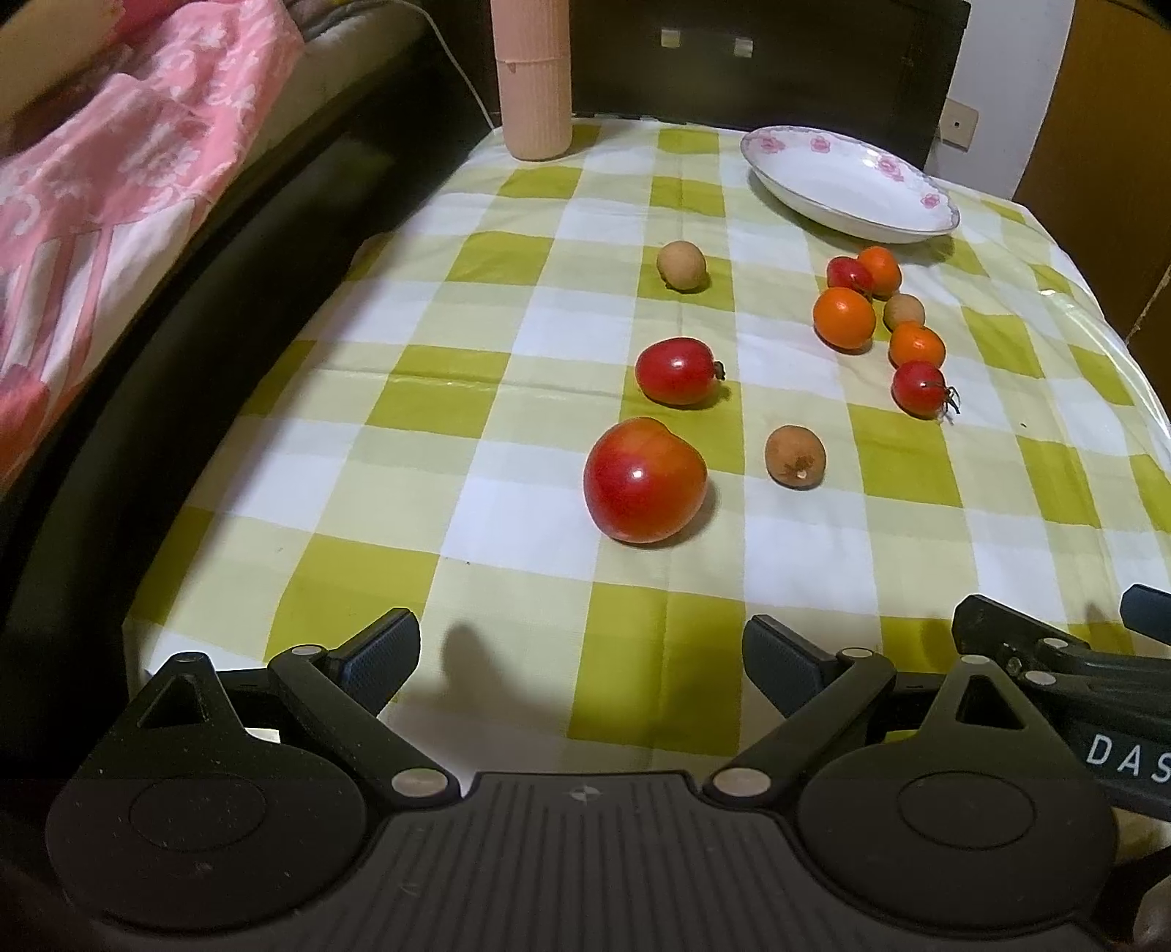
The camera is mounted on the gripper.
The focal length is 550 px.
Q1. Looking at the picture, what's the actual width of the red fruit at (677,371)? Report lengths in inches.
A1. 1.4 inches

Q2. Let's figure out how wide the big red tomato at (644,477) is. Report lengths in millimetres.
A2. 42 millimetres

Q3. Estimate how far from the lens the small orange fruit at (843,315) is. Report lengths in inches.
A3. 10.1 inches

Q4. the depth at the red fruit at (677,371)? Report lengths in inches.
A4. 9.0 inches

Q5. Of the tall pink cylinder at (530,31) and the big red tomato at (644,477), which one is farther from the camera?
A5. the tall pink cylinder

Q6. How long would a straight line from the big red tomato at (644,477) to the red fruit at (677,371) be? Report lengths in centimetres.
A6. 6.9 centimetres

